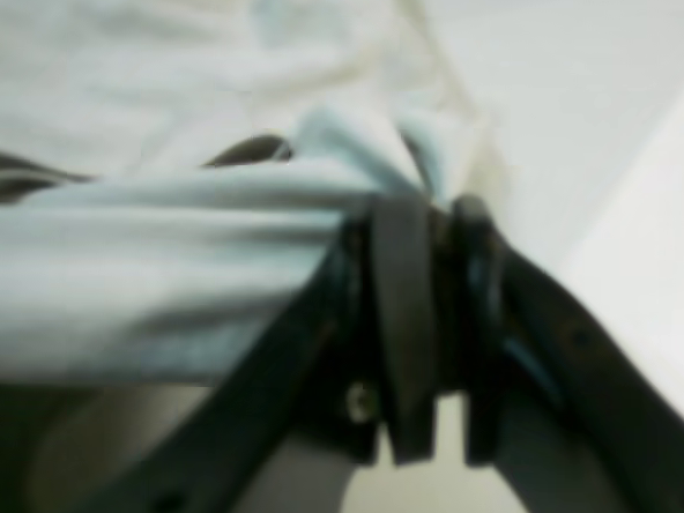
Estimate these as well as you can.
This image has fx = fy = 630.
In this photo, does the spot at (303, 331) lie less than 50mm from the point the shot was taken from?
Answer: No.
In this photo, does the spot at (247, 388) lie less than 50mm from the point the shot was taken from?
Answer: No.
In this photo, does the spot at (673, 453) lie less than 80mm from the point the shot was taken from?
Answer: Yes.
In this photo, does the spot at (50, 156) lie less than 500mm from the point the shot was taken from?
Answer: Yes.
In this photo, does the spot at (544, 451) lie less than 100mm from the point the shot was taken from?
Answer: Yes.
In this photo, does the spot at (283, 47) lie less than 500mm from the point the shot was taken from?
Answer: Yes.
